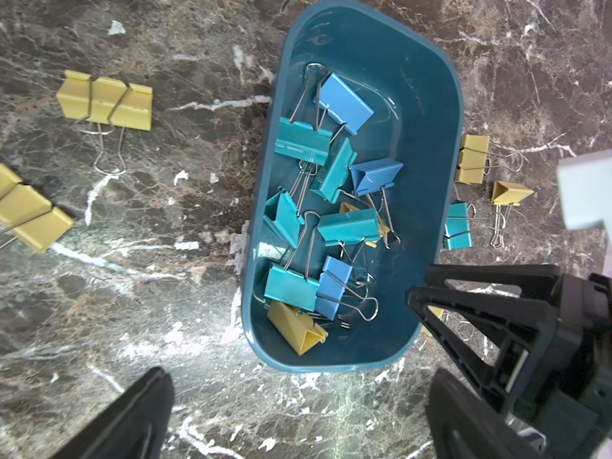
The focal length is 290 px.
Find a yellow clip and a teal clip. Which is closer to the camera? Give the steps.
Yellow clip: pixel (297, 327), depth ≈ 22.0 cm
Teal clip: pixel (345, 228), depth ≈ 25.0 cm
Comparison: 22.0 < 25.0
Closer to the camera: yellow clip
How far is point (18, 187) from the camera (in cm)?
17.8
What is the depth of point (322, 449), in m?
0.301
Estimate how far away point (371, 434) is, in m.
0.325
